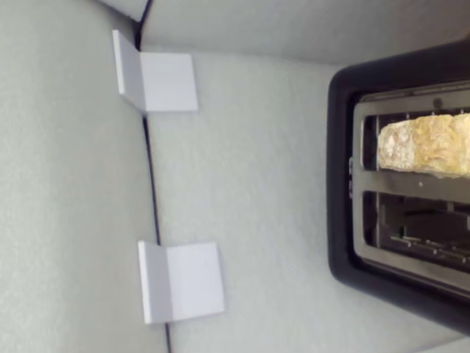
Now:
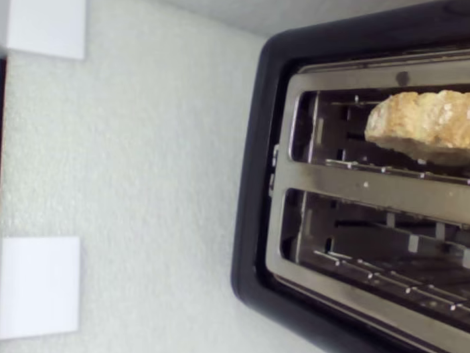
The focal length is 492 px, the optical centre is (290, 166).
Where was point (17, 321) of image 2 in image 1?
[185, 306]
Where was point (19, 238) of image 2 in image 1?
[176, 247]
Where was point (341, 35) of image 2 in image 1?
[390, 70]
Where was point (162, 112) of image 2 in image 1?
[259, 139]
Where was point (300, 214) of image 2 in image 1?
[375, 209]
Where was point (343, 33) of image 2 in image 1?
[391, 68]
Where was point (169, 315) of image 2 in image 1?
[287, 295]
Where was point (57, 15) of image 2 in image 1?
[176, 81]
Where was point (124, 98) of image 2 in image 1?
[231, 134]
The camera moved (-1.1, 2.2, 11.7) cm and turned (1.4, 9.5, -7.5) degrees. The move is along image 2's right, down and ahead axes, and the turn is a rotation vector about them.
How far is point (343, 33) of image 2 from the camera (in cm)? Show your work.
Match in image 1: (391, 68)
Lens distortion: small
Corrected for the turn = (391, 68) rotated by (-1.4, -9.5, 7.5) degrees = (319, 91)
Disparity in y = 91 − 33 = 58 px
Pixels from centre = 91 − 166 = -75 px
Depth = (focal length × move down − pixels from centre × move ahead) ÷ disparity = (492 × 2.2 − (-75) × 11.7) ÷ 58 = (1082.4 − (-877.5)) ÷ 58 = 1959.9 ÷ 58 = 33.8 cm
